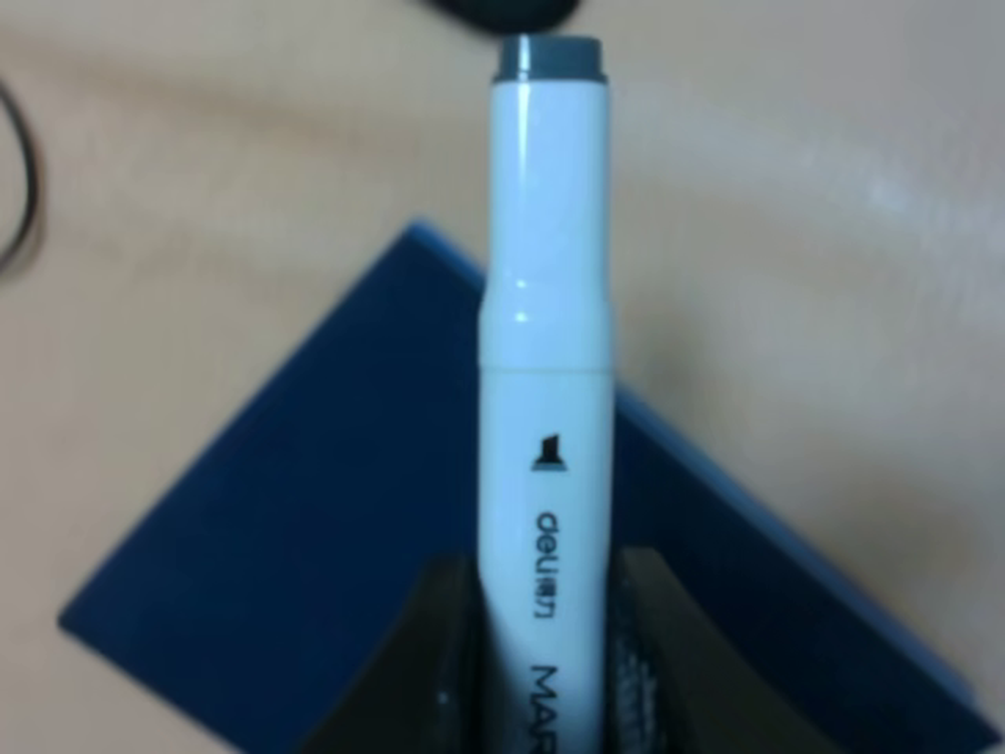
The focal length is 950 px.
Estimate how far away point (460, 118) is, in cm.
22.1
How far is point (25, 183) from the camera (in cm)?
22.6
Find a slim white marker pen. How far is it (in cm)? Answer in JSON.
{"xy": [545, 349], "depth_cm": 10.2}
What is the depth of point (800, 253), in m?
0.231
